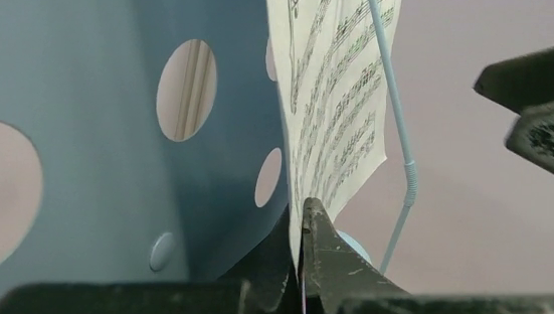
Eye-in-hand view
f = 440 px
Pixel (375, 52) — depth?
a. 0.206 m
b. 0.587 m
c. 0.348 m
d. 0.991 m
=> a
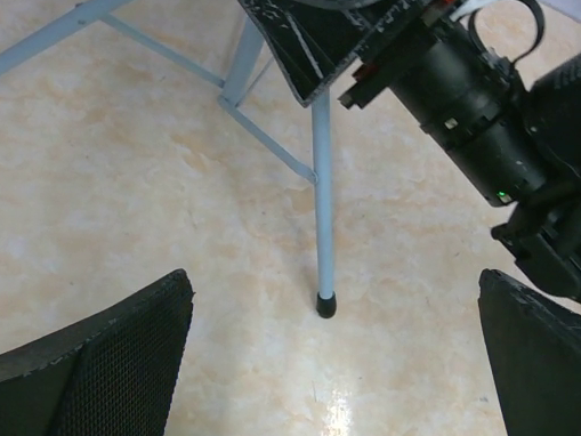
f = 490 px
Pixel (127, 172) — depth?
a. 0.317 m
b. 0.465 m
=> b
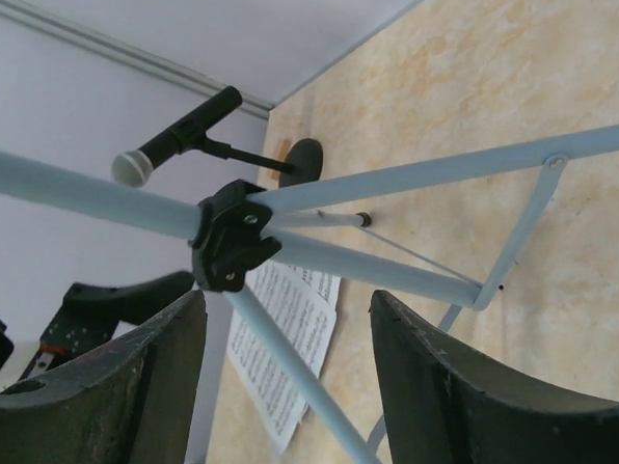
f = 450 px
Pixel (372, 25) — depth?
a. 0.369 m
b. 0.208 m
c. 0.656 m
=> c
